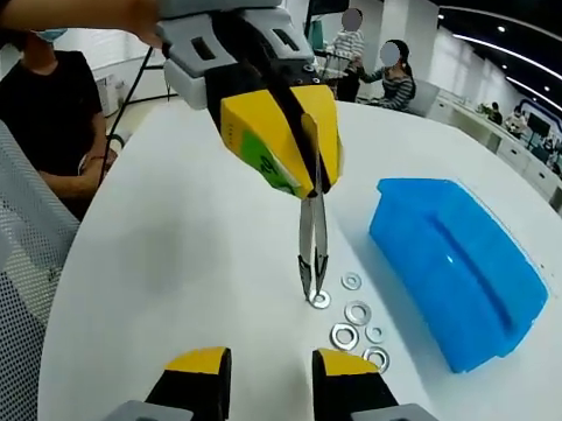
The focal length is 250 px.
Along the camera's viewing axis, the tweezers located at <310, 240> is 120 mm out.
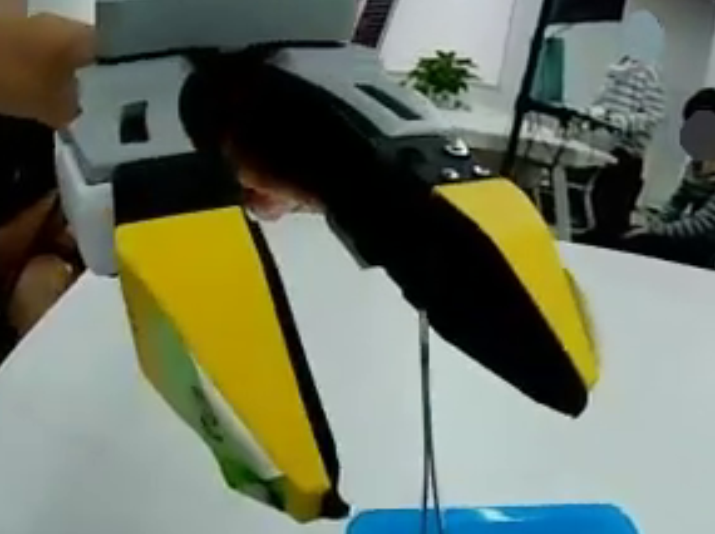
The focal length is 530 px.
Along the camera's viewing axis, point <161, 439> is 289 mm out.
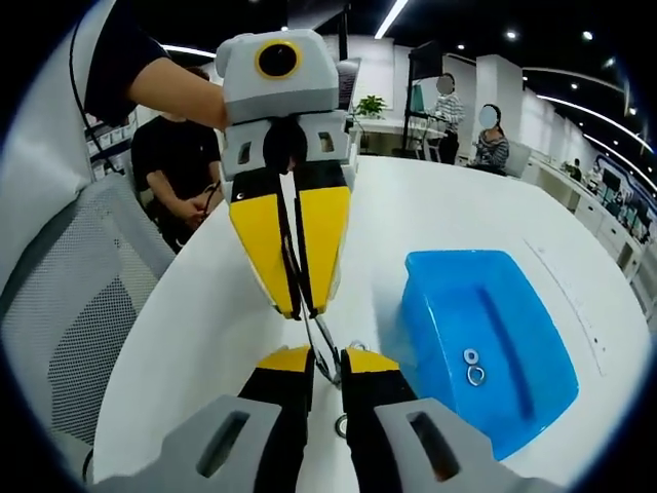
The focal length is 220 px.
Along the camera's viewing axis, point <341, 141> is 107 mm out.
